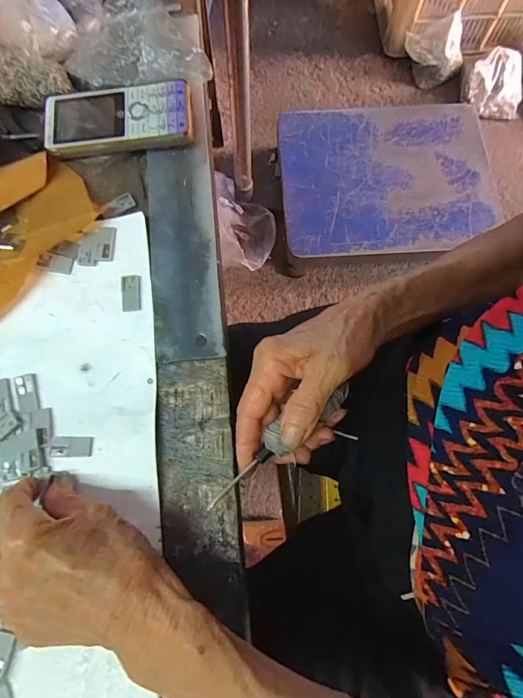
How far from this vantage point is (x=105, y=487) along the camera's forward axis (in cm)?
27.2

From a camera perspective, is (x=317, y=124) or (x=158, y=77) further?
(x=317, y=124)

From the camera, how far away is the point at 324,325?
0.256m

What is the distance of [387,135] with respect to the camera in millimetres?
1032

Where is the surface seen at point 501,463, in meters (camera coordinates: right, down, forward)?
(0.143, 0.068, 0.240)

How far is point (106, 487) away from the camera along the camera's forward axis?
27.2 centimetres

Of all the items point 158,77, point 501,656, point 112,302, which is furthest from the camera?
point 158,77

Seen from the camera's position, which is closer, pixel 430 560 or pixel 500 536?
pixel 500 536

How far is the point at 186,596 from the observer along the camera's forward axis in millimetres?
203

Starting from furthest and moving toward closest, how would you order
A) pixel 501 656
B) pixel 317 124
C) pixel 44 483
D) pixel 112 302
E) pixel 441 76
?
pixel 441 76, pixel 317 124, pixel 112 302, pixel 44 483, pixel 501 656

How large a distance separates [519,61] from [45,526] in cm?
152.4

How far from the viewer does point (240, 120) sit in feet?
2.672

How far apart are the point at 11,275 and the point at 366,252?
77.3 centimetres

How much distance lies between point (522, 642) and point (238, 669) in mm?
143

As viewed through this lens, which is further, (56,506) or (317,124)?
(317,124)

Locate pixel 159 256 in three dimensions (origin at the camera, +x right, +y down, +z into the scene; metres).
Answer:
(-0.081, -0.074, 0.322)

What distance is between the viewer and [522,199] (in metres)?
1.137

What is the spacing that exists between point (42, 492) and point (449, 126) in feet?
3.879

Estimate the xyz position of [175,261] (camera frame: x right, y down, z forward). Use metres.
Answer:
(-0.068, -0.069, 0.320)

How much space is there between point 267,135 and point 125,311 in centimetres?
110.4

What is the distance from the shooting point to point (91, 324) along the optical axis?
0.310 metres

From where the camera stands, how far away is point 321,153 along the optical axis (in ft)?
3.350

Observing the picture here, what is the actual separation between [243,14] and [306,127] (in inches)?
17.89
